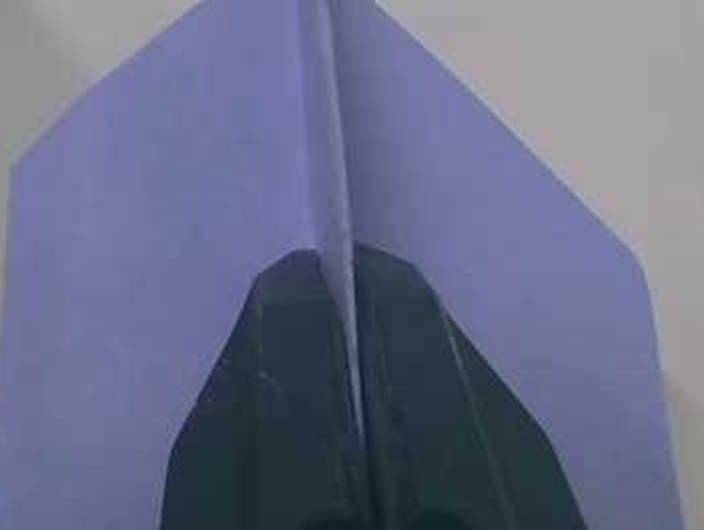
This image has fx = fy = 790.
Is the point at [101, 278] at less than 60 mm from the camera?
A: Yes
B: No
B
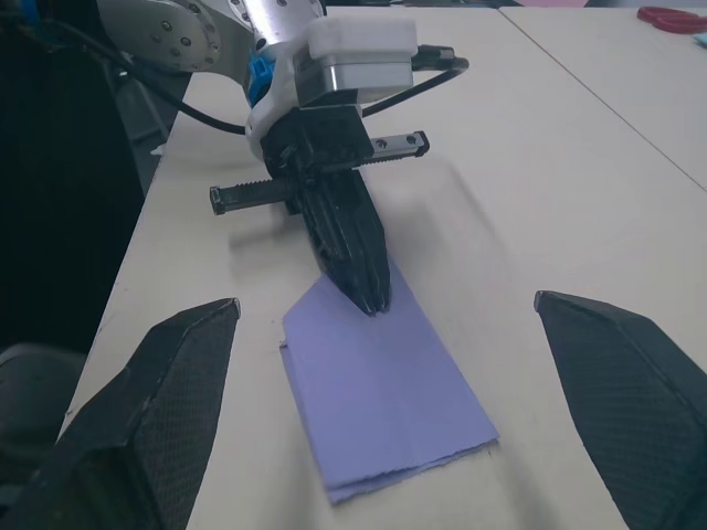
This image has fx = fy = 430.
Is the point at [636, 476] at less than 30 mm from the camera?
A: No
B: Yes
A
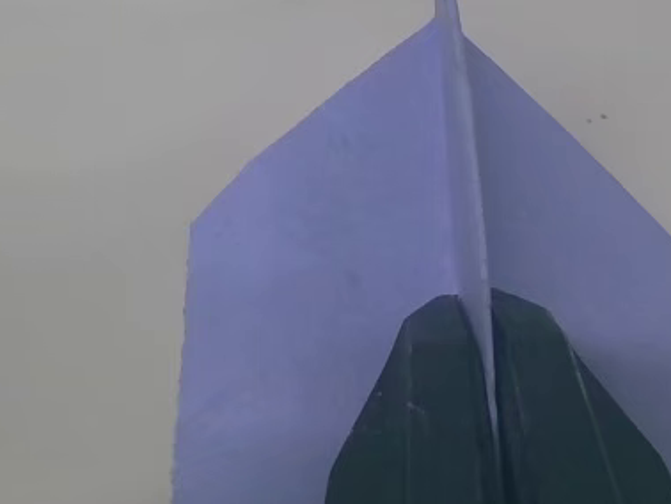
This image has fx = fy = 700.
Is the point at [347, 171] at less than 200 mm from the camera?
A: Yes
B: No
A
